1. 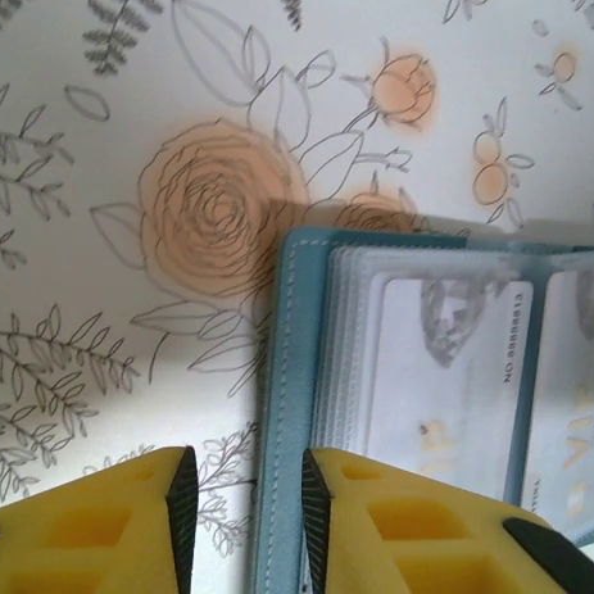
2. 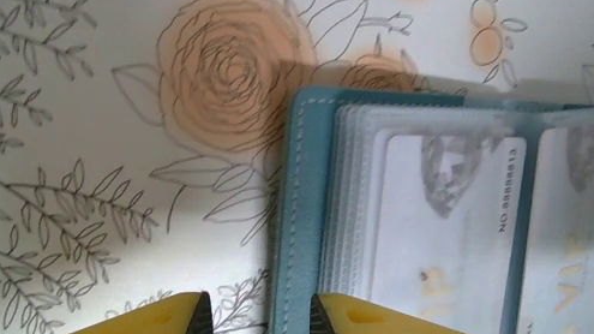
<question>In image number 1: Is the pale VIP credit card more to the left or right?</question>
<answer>right</answer>
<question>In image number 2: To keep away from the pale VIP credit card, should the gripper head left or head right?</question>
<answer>left</answer>
